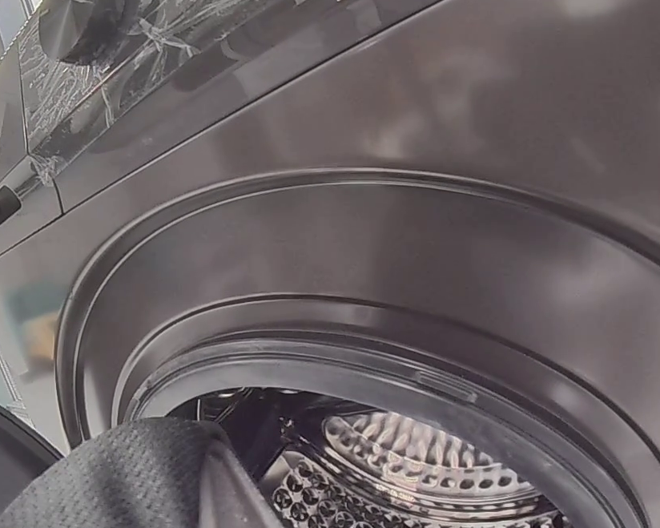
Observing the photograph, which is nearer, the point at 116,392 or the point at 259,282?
the point at 259,282

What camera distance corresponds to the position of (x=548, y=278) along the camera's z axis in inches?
5.09

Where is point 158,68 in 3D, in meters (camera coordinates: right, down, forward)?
(-0.063, -0.076, 0.141)

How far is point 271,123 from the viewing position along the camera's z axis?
139 millimetres

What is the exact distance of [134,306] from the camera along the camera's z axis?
8.18 inches

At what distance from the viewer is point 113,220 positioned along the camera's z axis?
0.608ft

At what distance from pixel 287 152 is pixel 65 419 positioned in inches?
11.66

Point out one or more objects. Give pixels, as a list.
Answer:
- bunched cloth [107, 526]

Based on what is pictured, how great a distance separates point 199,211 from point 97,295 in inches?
3.99

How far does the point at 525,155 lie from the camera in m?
0.118

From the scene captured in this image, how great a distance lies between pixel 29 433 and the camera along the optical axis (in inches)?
10.19

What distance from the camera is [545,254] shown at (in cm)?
12.7

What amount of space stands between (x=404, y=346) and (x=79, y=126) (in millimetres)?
172

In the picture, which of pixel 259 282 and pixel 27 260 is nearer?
pixel 259 282

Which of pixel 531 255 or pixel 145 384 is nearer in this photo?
pixel 531 255

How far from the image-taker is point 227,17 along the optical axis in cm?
12.5

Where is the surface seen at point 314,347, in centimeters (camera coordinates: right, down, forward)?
(-0.5, 3.2, 16.6)

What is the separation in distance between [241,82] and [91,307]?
0.168m
